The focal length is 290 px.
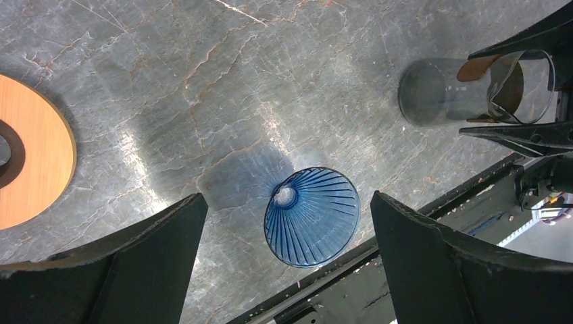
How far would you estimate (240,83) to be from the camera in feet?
0.971

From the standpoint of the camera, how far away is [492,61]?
286mm

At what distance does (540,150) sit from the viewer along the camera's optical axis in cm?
29.1

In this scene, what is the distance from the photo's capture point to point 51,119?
22.1 cm

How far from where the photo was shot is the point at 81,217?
0.855 ft

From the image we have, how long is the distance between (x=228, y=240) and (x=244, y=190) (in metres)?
0.058

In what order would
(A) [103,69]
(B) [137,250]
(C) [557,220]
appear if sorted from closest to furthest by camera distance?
(B) [137,250] → (A) [103,69] → (C) [557,220]

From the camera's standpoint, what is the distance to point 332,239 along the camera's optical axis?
11.35 inches

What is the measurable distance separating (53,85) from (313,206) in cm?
26.2

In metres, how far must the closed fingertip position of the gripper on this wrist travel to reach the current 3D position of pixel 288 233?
0.156

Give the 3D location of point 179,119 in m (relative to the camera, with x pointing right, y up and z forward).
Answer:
(-0.107, 0.042, 0.279)

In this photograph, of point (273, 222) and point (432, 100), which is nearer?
point (273, 222)

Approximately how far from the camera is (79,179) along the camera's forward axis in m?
0.255

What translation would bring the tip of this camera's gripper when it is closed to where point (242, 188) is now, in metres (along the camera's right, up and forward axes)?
(-0.050, -0.009, 0.166)

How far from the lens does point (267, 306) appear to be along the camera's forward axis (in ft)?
1.168

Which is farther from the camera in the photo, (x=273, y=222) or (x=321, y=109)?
(x=321, y=109)

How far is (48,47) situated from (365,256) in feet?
1.350

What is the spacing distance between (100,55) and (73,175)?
0.107 meters

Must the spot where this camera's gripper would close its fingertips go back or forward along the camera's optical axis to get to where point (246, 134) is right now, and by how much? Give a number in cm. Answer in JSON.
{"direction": "forward", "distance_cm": 15.8}

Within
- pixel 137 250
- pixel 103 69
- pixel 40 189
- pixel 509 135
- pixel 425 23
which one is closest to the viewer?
pixel 137 250

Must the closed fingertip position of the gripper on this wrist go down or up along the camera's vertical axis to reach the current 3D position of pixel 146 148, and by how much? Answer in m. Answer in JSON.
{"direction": "up", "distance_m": 0.032}

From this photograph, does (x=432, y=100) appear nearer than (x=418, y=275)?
No

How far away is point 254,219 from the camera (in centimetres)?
32.6

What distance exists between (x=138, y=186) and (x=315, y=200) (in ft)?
0.584

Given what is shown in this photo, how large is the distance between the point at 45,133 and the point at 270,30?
0.216 metres

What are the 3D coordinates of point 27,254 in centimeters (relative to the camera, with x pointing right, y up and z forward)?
(-22.8, -8.0, 25.0)

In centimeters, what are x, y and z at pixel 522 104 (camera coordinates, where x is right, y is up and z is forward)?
(23.2, 5.8, 29.0)
